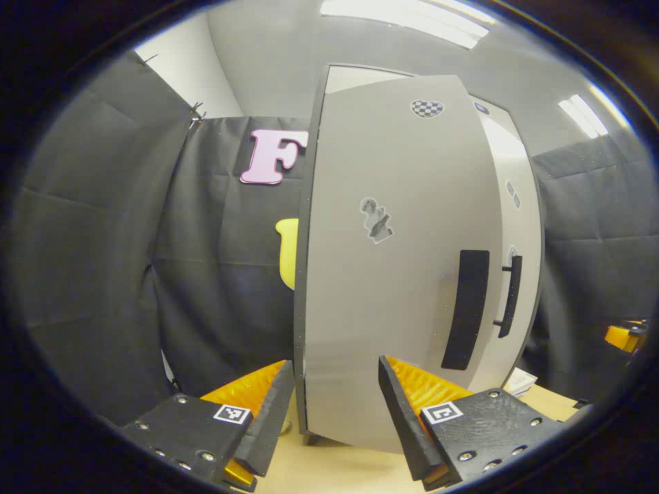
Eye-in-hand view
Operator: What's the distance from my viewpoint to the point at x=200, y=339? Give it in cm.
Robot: The point at x=200, y=339 sits about 67.0 centimeters away.
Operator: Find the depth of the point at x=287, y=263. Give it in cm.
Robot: That's 77.3 centimeters.
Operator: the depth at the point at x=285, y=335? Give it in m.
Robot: It's about 0.742 meters away.
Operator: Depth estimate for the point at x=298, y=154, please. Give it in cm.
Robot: Depth: 85.1 centimeters.
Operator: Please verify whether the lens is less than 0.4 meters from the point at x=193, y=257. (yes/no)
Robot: no
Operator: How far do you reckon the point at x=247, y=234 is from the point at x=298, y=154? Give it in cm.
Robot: Best guess: 43.8 centimeters.
